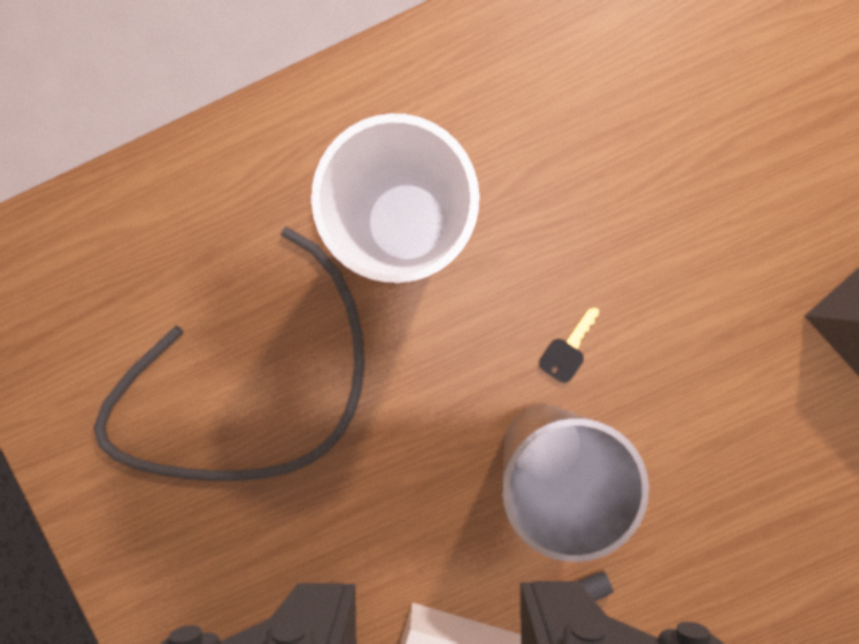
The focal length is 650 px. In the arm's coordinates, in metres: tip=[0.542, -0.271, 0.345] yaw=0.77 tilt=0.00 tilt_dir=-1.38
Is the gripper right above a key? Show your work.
Key: pixel (567, 352)
Spot straight below the gripper: (436, 388)
Error right in the picture: about 0.077 m
Error up in the picture: about 0.021 m
Picture right, in the arm's axes = (cos(yaw), sin(yaw)) = (cos(0.77), sin(0.77)) = (0.718, 0.696)
Picture up, in the arm's axes = (-sin(yaw), cos(yaw)) = (-0.696, 0.718)
Move = error right * picture right + error up * picture up = 0.077 * (0.718, 0.696) + 0.021 * (-0.696, 0.718) = (0.041, 0.069) m
New position = tip + move = (0.542, -0.271) + (0.041, 0.069) = (0.583, -0.202) m
Distance to move = sqrt(0.041^2 + 0.069^2) = 0.080 m
Lined up (within 0.02 m)? 0.080 >= 0.02, so no
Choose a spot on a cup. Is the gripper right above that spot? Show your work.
Cup: pixel (571, 483)
Spot straight below the gripper: (436, 388)
Error right in the picture: about 0.076 m
Error up in the picture: about -0.053 m
Picture right, in the arm's axes = (cos(yaw), sin(yaw)) = (cos(0.77), sin(0.77)) = (0.718, 0.696)
Picture up, in the arm's axes = (-sin(yaw), cos(yaw)) = (-0.696, 0.718)
Move = error right * picture right + error up * picture up = 0.076 * (0.718, 0.696) + (-0.053) * (-0.696, 0.718) = (0.091, 0.015) m
New position = tip + move = (0.542, -0.271) + (0.091, 0.015) = (0.633, -0.256) m
Distance to move = sqrt(0.091^2 + 0.015^2) = 0.092 m
Lined up (within 0.02 m)? 0.092 >= 0.02, so no
